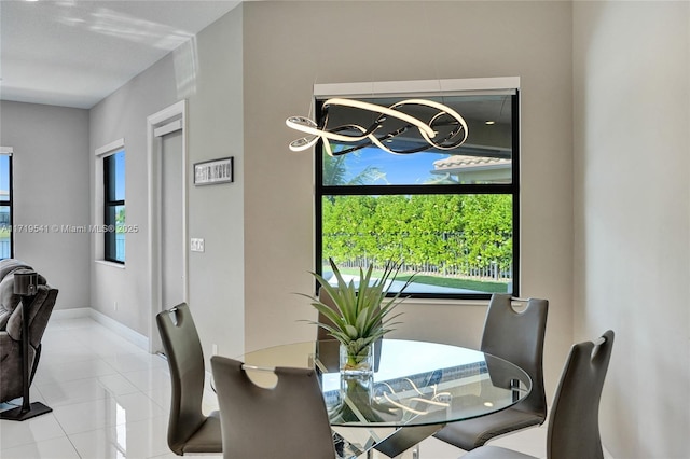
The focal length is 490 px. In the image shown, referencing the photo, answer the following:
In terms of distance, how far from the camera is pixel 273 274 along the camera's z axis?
3512 millimetres

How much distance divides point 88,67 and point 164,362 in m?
3.06

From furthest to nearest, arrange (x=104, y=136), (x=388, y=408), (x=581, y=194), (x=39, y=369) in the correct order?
(x=104, y=136) > (x=39, y=369) > (x=581, y=194) > (x=388, y=408)

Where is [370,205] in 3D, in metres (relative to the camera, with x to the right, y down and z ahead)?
(0.18, -0.17, 3.47)

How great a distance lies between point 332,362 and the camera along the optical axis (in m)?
2.39

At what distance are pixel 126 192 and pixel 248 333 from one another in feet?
9.69

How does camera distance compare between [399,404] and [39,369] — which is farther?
[39,369]

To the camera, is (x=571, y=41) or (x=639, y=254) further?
(x=571, y=41)

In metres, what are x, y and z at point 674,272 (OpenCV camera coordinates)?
(1.39, 0.18, 2.08)

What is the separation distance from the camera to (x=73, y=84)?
5602mm

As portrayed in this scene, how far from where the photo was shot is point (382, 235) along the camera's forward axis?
3461 mm

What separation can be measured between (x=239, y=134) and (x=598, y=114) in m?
2.34

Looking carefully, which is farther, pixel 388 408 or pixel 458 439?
pixel 458 439

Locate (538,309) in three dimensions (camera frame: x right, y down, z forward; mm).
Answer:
(976, 405, 2480)

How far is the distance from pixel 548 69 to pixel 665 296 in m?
1.68

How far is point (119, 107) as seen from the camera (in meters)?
5.76

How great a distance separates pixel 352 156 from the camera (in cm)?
350

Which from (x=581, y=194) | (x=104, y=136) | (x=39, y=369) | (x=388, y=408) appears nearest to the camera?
(x=388, y=408)

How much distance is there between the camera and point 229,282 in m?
3.72

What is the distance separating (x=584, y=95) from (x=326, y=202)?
1788mm

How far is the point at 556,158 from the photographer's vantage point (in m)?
3.18

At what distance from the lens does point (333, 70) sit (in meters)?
3.41

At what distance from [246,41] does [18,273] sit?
2.28m
